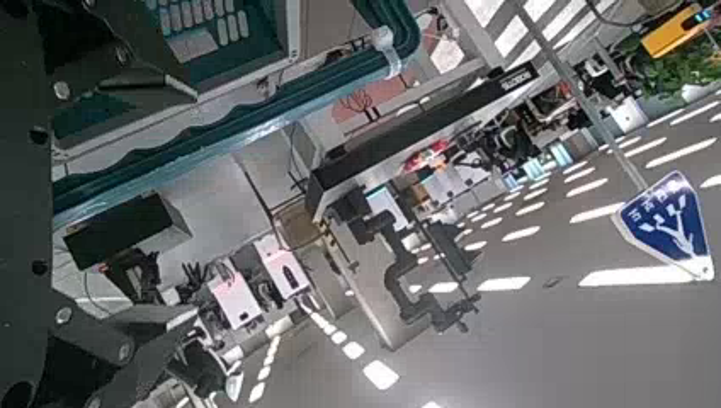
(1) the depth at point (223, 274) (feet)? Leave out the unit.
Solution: 18.9
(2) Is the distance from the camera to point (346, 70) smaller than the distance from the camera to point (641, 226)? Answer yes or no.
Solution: yes
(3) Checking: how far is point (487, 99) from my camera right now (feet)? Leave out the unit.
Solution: 5.5
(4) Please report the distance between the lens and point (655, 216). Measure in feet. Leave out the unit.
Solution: 5.7
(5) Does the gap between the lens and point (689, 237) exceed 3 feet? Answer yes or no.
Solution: yes
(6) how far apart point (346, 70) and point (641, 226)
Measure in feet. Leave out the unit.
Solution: 6.7
